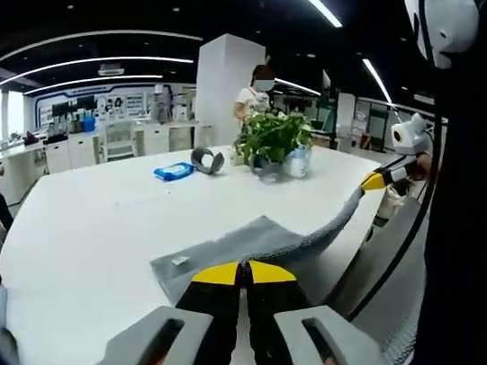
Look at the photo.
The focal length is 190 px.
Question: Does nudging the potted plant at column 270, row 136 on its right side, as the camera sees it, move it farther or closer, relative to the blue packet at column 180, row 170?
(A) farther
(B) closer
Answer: B

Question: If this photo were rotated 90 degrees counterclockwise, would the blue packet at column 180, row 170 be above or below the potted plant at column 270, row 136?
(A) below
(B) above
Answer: A

